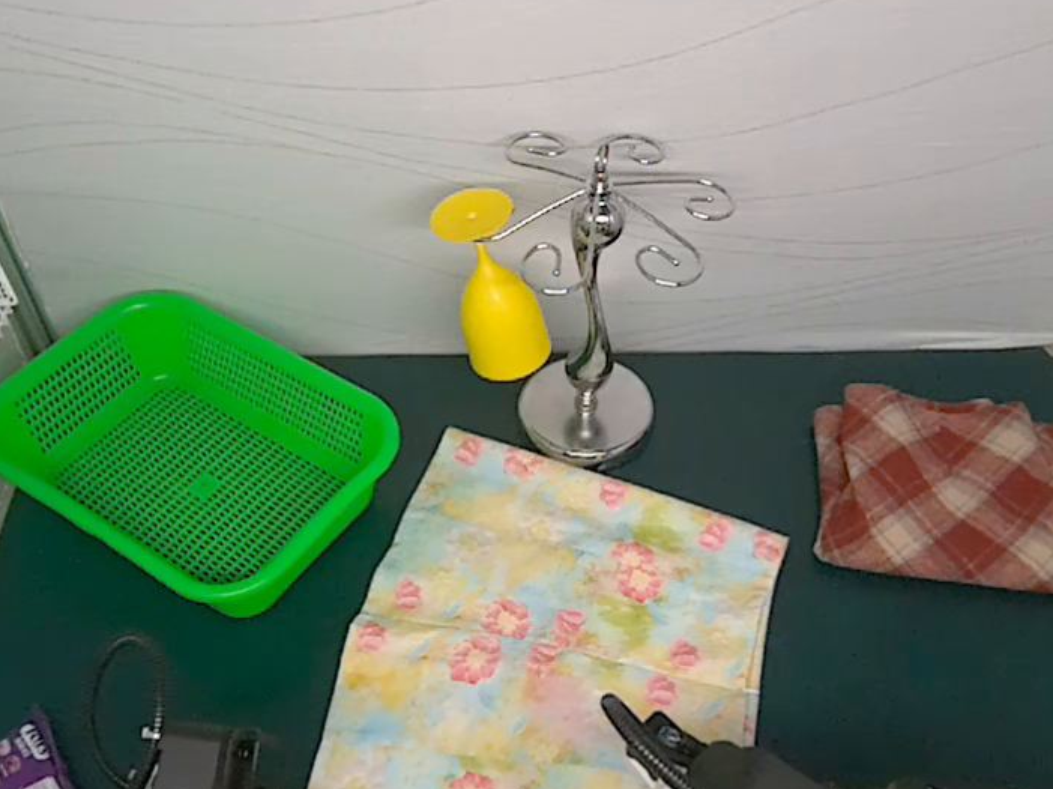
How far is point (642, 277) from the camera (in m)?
0.911
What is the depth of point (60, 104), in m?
1.018
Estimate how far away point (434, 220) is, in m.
0.978
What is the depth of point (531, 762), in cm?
92.4
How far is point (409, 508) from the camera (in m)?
1.106
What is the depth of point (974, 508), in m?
1.078
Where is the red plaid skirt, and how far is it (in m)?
(966, 492), 1.089 m
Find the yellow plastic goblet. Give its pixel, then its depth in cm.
(505, 320), 103.8 cm
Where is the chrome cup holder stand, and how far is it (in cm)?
(594, 406), 116.9 cm
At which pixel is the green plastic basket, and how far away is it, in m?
(206, 448), 1.147 m
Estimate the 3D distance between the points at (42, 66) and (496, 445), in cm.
55.2
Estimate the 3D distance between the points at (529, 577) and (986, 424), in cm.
49.6
